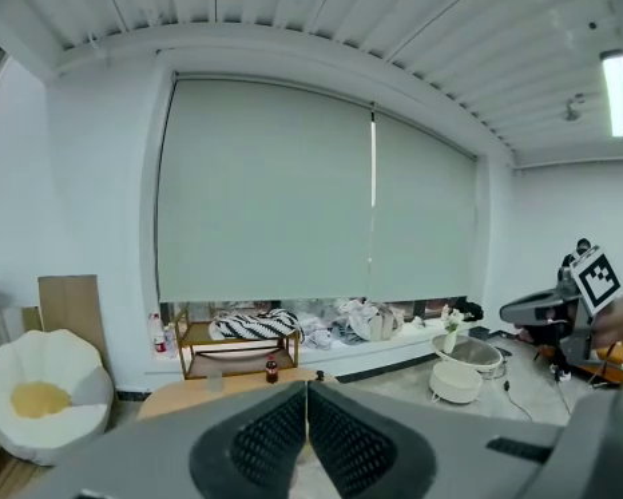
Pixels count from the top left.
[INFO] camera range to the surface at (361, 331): 1.56 m.
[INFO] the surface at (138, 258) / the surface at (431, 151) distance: 2.84 m.
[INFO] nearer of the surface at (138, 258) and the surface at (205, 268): The surface at (138, 258).
